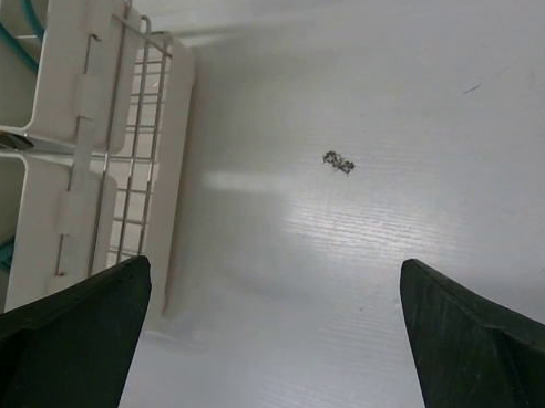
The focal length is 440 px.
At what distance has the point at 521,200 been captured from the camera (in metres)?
0.291

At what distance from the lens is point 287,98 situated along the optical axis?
1.288 feet

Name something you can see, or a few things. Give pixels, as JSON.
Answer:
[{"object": "clear wire dish rack", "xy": [153, 94]}]

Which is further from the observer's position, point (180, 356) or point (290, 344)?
point (180, 356)

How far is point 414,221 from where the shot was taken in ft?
1.071

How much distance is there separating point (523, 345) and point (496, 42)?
0.300m

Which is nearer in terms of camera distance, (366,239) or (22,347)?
(22,347)

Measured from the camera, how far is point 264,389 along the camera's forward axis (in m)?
0.376

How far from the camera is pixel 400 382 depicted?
1.049ft

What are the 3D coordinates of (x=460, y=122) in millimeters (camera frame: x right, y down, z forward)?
(139, -61, 317)

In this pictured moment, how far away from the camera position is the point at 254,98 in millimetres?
410

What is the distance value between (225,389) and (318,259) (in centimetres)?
15.3

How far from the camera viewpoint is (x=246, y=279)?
396 millimetres

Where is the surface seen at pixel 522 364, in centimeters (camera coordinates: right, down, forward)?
(4.1, 2.6, 6.8)

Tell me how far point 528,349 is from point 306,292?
0.983ft

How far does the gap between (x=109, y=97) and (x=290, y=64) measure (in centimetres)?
15.8

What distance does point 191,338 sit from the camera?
16.58 inches
